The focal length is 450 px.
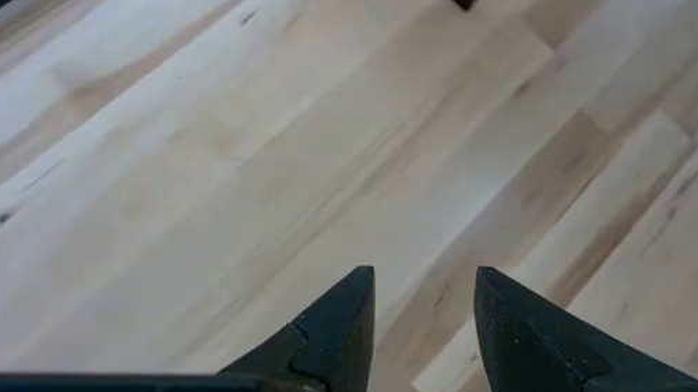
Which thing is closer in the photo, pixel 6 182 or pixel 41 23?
pixel 6 182

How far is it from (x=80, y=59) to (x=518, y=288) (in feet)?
1.072

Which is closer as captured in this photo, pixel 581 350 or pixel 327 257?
pixel 581 350

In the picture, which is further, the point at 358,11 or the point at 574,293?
the point at 358,11

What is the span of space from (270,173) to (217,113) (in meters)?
0.054

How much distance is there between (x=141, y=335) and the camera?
281mm

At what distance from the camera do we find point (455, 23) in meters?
0.336

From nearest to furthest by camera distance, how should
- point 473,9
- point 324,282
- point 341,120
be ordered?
point 324,282 → point 341,120 → point 473,9

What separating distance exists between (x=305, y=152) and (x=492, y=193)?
132 mm

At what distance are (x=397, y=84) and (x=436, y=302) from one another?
0.507 feet

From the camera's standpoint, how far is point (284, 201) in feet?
0.991

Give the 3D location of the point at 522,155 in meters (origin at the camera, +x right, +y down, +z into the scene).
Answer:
(0.126, -0.029, 0.318)

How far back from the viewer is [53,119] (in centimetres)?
30.5

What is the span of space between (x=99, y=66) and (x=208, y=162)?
0.097m

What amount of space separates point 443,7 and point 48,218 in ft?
0.993

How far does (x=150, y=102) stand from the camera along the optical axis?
0.311m

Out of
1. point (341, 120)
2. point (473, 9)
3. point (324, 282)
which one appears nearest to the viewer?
point (324, 282)

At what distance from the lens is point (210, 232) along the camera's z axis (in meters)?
0.296

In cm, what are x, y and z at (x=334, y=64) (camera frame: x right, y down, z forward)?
(-1.0, -9.2, 32.4)

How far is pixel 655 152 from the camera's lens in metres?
0.324

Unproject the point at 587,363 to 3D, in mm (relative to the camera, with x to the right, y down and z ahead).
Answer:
(33, 23, 59)

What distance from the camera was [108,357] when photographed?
27.8 centimetres

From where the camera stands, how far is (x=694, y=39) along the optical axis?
347 millimetres
